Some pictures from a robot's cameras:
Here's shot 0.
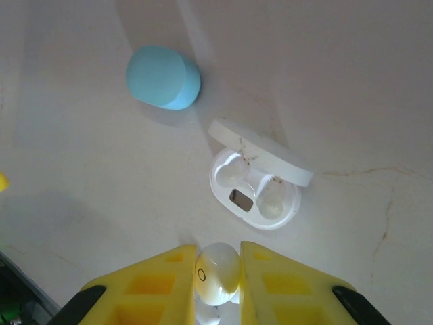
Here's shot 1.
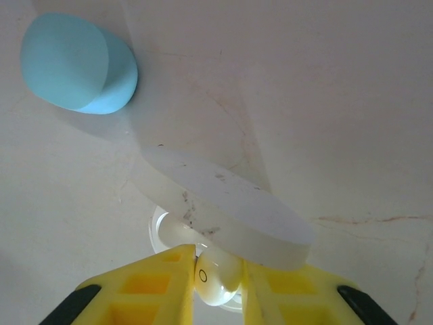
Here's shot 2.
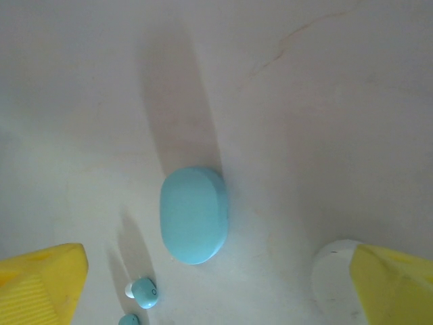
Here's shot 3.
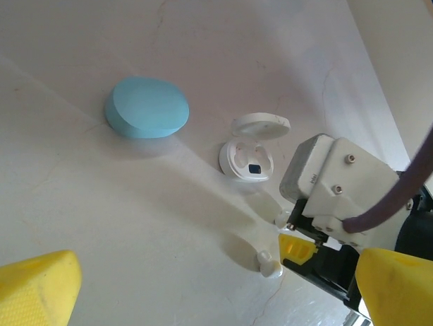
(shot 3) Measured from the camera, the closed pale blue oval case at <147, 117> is 19 cm away.
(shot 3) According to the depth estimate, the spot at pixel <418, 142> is 64 cm from the camera.
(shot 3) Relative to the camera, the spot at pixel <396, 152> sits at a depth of 56 cm.
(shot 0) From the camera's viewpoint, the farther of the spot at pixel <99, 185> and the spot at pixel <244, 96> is the spot at pixel <99, 185>.
